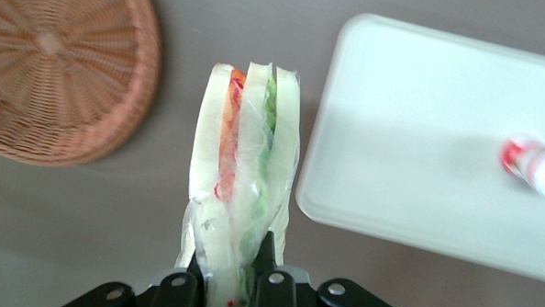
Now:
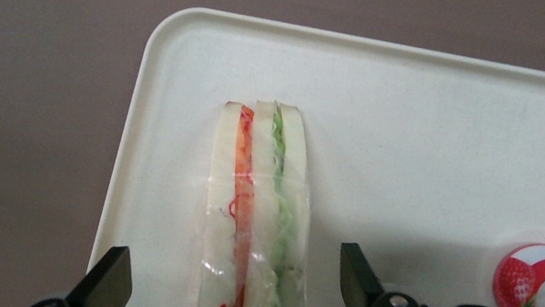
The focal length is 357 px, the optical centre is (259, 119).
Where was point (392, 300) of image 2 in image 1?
on the gripper
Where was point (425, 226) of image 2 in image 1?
[472, 129]
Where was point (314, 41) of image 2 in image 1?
[430, 34]
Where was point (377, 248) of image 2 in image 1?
[448, 139]
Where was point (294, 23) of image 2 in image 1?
[420, 23]
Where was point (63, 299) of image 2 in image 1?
on the gripper
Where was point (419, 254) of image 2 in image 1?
[467, 141]
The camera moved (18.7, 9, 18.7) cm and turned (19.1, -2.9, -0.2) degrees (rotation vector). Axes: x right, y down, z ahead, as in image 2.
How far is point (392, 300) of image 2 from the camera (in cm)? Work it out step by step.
In image 1: it moves with the camera, so can't triangulate
Depth ≈ 10.2 cm
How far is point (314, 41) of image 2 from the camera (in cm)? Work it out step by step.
In image 1: (430, 34)
Lens distortion: small
With the camera's turn undone = (430, 34) rotated by (-19.1, 2.9, 0.2) degrees = (449, 155)
Shift in x = 449 - 314 = 135 px
Pixels from centre = 449 - 259 = 190 px
Depth = (focal length · move right - pixels from centre · move ahead) / shift = (357 · 18.7 - 190 · 18.7) / 135 = (6675.9 - 3553) / 135 = 3122.9 / 135 = 23.1 cm
